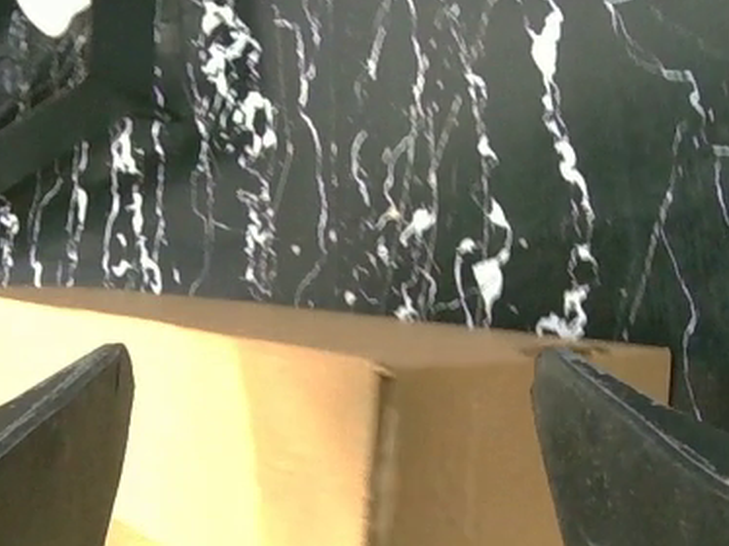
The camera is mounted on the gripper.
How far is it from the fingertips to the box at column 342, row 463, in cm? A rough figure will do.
2cm in a straight line.
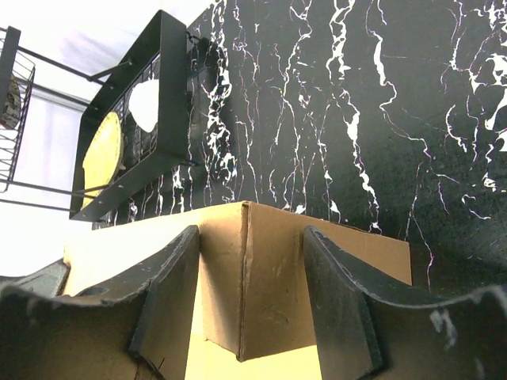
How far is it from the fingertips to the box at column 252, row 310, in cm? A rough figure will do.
4cm in a straight line.
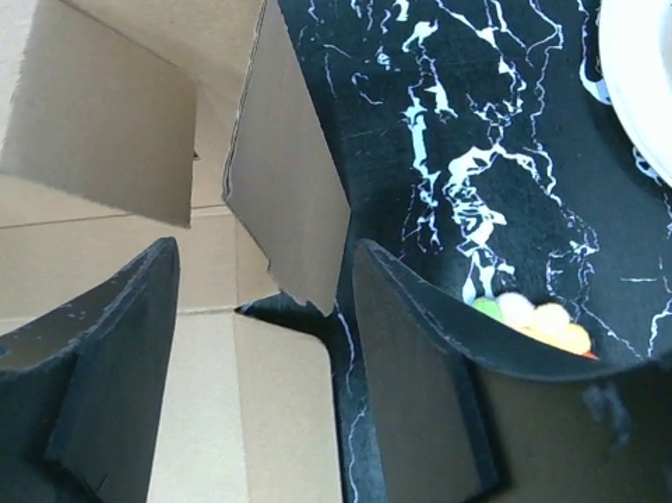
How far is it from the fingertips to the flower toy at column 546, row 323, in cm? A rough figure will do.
18cm in a straight line.
